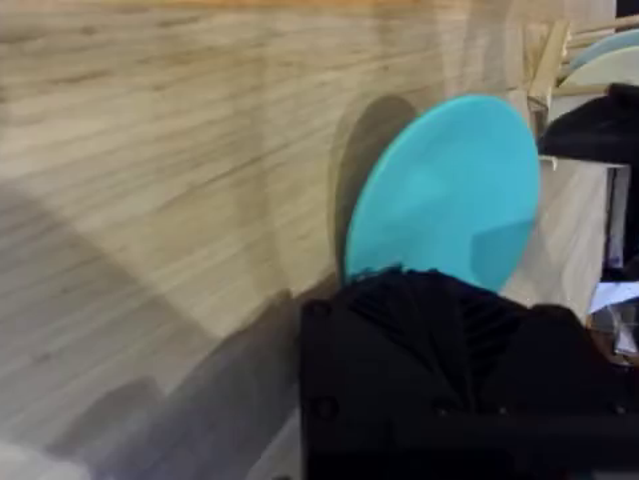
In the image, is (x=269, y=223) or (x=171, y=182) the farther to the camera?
(x=269, y=223)

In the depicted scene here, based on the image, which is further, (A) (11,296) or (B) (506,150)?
(B) (506,150)

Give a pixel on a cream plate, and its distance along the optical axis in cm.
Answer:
(638, 70), 39.9 cm

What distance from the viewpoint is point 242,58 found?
5.37 inches

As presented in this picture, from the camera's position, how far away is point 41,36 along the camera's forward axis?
0.091 m

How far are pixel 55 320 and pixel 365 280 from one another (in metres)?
0.106

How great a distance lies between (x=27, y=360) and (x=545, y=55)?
1.570 feet

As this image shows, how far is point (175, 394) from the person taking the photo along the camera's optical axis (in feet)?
0.406

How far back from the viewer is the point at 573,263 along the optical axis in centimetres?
69.8

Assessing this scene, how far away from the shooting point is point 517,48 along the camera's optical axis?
0.377 m

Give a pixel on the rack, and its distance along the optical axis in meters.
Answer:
(553,60), 0.438 meters

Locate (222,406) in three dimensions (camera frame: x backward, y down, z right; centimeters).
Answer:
(-13.9, 4.8, -2.8)

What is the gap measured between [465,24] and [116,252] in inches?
9.84

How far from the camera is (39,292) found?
9.3 cm

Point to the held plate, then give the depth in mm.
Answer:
(446, 187), 203 mm

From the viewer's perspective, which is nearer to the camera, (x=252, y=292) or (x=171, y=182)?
(x=171, y=182)

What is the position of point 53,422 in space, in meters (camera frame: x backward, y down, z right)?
(-0.097, 0.038, -0.055)

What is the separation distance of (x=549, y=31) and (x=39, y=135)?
0.490m

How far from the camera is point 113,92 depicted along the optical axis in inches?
4.10

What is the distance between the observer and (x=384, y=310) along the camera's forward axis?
0.164 metres
